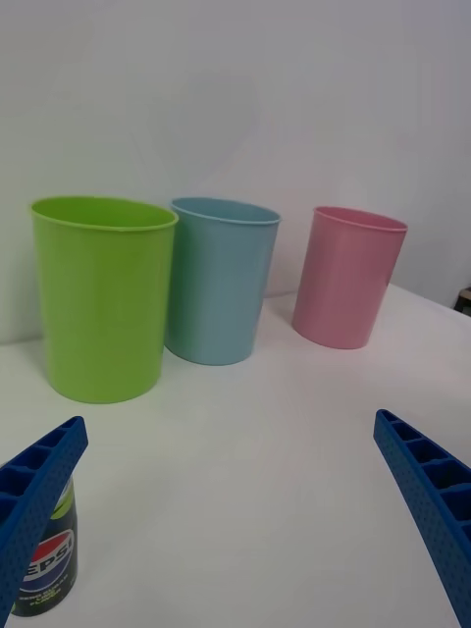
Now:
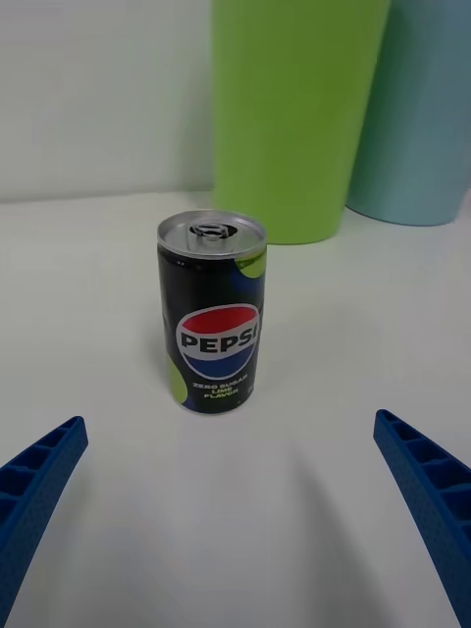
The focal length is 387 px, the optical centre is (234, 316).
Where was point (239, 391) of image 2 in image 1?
[62, 588]
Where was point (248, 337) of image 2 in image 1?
[64, 550]
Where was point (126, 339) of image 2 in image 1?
out of view
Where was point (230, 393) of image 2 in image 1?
[53, 594]
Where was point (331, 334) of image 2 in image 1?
[144, 500]
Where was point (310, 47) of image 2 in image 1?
[114, 274]
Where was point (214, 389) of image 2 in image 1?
[38, 597]
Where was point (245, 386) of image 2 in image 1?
[67, 582]
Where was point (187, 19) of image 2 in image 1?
[14, 211]
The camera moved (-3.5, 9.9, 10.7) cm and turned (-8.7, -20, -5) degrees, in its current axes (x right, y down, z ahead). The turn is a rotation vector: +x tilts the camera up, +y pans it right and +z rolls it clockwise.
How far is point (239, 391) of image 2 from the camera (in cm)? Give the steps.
In image 1: (62, 588)
Lens distortion: small
Corrected for the turn = (62, 588) rotated by (8.7, 20, 5) degrees = (198, 482)
Parallax in y = 482 - 391 = 91 px
Pixels from centre = 482 - 316 = 166 px
Depth = (focal length * move down - pixels from centre * move ahead) / parallax = (387 * 9.9 - 166 * 10.7) / 91 = (3831.3 - 1776.2) / 91 = 2055.1 / 91 = 22.6 cm
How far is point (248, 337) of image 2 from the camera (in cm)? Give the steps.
In image 1: (64, 550)
Lens distortion: small
Corrected for the turn = (64, 550) rotated by (8.7, 20, 5) degrees = (201, 452)
Parallax in y = 452 - 337 = 115 px
Pixels from centre = 452 - 316 = 136 px
Depth = (focal length * move down - pixels from centre * move ahead) / parallax = (387 * 9.9 - 136 * 10.7) / 115 = (3831.3 - 1455.2) / 115 = 2376.1 / 115 = 20.7 cm
